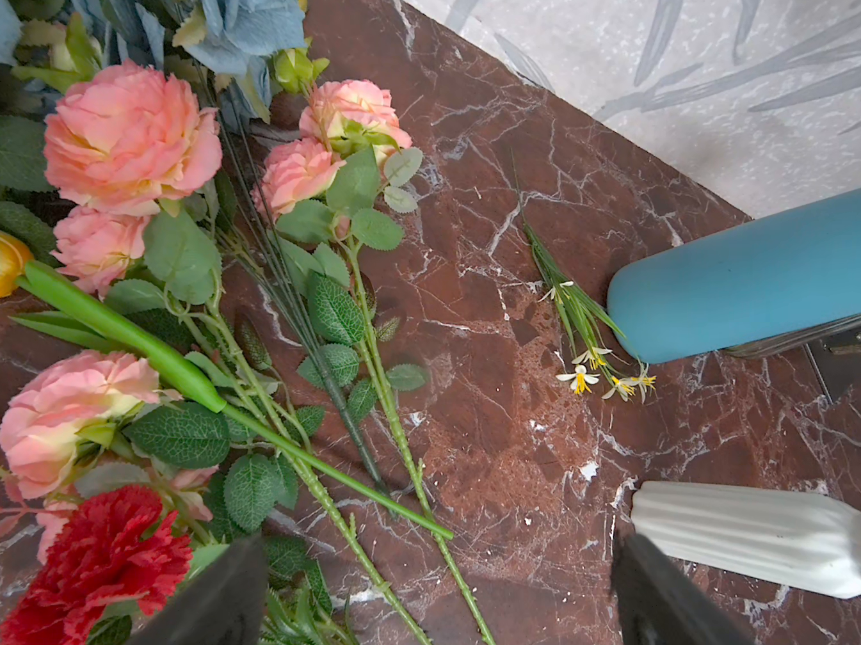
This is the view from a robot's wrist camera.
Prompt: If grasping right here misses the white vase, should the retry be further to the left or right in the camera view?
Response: right

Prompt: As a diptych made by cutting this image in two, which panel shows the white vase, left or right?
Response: right

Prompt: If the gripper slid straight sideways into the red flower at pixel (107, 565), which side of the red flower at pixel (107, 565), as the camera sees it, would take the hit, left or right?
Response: right

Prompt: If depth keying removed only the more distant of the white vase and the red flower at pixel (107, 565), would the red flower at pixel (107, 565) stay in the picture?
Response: yes

